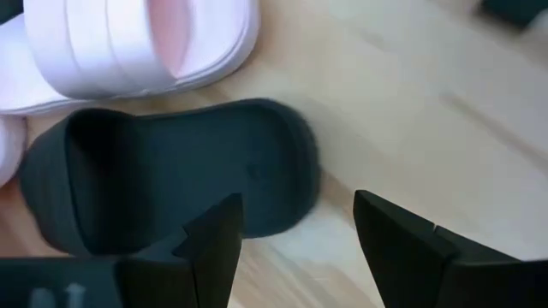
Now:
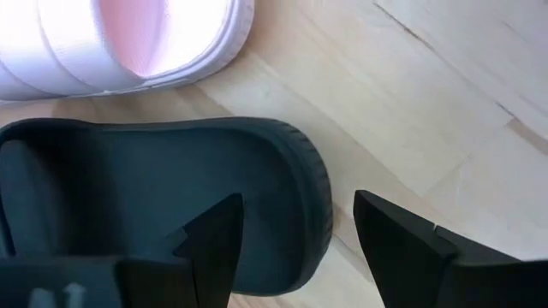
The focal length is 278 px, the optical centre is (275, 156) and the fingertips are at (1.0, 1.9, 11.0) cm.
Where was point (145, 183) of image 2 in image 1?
[174, 160]
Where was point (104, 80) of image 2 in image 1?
[147, 78]
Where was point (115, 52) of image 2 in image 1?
[158, 55]
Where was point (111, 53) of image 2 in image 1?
[156, 55]
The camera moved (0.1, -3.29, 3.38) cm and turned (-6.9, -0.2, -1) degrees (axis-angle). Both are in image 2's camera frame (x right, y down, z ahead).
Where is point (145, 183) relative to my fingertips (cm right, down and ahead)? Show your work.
In image 1: (174, 160)
Lens distortion: small
Without the rotation = (174, 160) rotated by (6.9, 0.2, 1) degrees = (175, 125)
Parallax in y = 125 − 183 = -58 px
Pixels from centre = 125 − 156 = -31 px
Depth = (focal length × move down − pixels from centre × move ahead) / parallax = (278 × (-3.29) − (-31) × 3.38) / (-58) = (-914.62 − (-104.78)) / (-58) = -809.84 / (-58) = 14.0 cm
Right of the camera = (x − centre x) × depth / focal length = (145 − 275) × 14.0 / 278 = -6.5 cm
Down from the camera = (y − centre y) × depth / focal length = (183 − 156) × 14.0 / 278 = 1.4 cm
Offset = (right, down, depth) − fingertips = (-6.5, 1.4, 14.0) − (1.0, 1.9, 11.0) = (-7.5, -0.5, 3.0) cm
If I closed now, would that point be between the fingertips? no
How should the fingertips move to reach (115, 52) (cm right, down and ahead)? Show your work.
In image 1: (158, 55)
Lens distortion: small
Without the rotation = (158, 55) rotated by (6.9, 0.2, 1) degrees = (155, 13)
Parallax in x = 155 − 115 = 40 px
Pixels from centre = 155 − 275 = -120 px
Depth = (focal length × move right − pixels from centre × move ahead) / parallax = (278 × 0.1 − (-120) × 3.38) / 40 = (27.8 − (-405.6)) / 40 = 433.4 / 40 = 10.8 cm
Right of the camera = (x − centre x) × depth / focal length = (115 − 275) × 10.8 / 278 = -6.2 cm
Down from the camera = (y − centre y) × depth / focal length = (52 − 156) × 10.8 / 278 = -4.0 cm
Offset = (right, down, depth) − fingertips = (-6.2, -4.0, 10.8) − (1.0, 1.9, 11.0) = (-7.2, -5.9, -0.2) cm
If I closed now, would that point be between the fingertips? no
